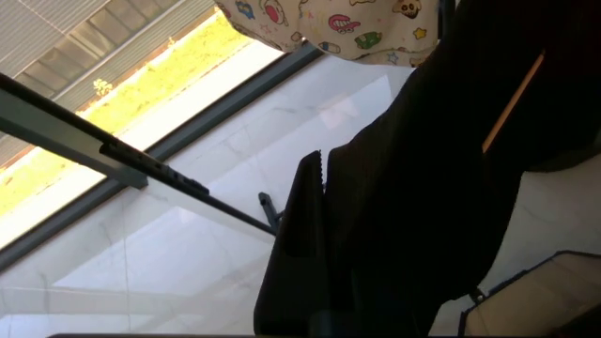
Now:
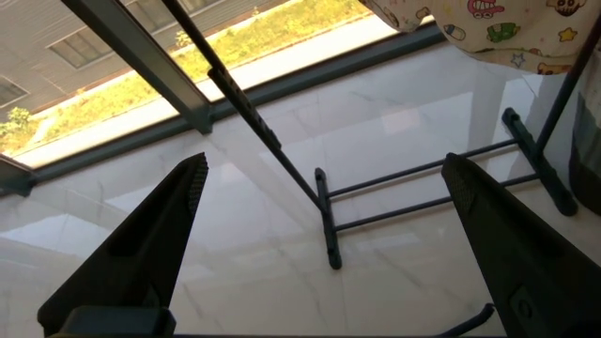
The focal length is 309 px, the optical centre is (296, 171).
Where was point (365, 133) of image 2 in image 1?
[297, 145]
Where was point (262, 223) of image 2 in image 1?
[222, 263]
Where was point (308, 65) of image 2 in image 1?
[226, 92]
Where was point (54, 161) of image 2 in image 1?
out of view
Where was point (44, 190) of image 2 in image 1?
out of view
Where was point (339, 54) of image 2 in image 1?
[253, 75]
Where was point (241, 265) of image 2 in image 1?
[212, 311]
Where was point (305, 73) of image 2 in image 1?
[225, 101]
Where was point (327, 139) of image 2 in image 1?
[263, 160]
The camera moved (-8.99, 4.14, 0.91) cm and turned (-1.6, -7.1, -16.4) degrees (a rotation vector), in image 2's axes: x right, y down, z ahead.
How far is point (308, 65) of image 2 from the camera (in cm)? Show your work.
Match in image 1: (226, 92)
Lens distortion: small
Without the rotation = (226, 92) rotated by (1.6, 7.1, 16.4) degrees = (290, 73)
Parallax in x = 290 − 308 = -18 px
Pixels from centre = 290 − 296 = -6 px
Depth = (focal length × move right − pixels from centre × move ahead) ÷ parallax = (309 × (-8.99) − (-6) × 0.91) ÷ (-18) = (-2777.91 − (-5.46)) ÷ (-18) = -2772.45 ÷ (-18) = 154.0 cm
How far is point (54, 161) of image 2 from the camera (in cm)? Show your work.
Match in image 1: out of view, so can't triangulate
Depth by eye ≈ 197.6 cm
